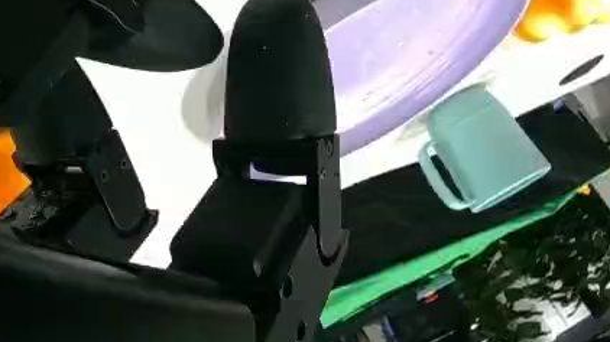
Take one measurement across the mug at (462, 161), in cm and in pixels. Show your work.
Real size ≈ 9.4 cm
Edges: (430, 187), (515, 121)
Size in the image = sqrt((515 - 430)^2 + (187 - 121)^2) = 108 px
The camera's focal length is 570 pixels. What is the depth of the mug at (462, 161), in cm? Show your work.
Depth = focal length * real size / size in the image = 570 * 9.4 / 108 = 49.6 cm
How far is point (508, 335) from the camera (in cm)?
402.8
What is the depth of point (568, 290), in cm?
405.7
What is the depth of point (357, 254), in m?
0.93
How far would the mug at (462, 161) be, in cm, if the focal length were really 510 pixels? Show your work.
Depth = focal length * real size / size in the image = 510 * 9.4 / 108 = 44.4 cm
